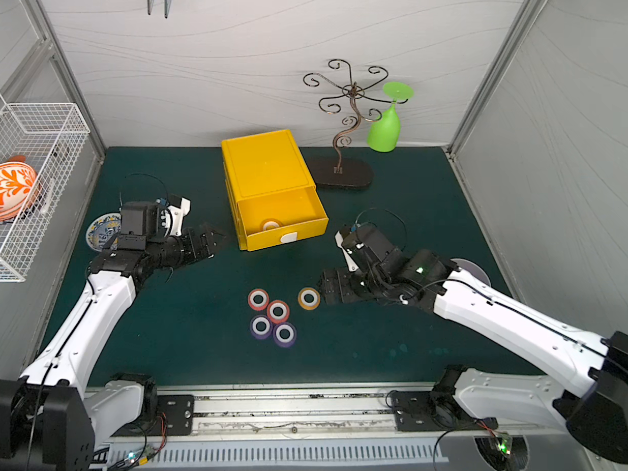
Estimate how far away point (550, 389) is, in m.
0.504
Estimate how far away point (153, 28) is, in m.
0.941
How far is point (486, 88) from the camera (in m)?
1.069
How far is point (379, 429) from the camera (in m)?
0.742
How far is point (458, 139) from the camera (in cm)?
122.5
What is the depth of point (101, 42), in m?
0.977
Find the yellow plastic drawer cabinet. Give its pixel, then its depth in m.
(272, 193), 0.825 m
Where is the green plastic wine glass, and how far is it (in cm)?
(382, 133), 97.3 cm
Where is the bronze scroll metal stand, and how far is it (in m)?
(339, 169), 1.162 m
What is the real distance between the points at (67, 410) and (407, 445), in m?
0.645
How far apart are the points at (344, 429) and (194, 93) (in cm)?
91.3
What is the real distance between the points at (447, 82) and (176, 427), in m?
1.103
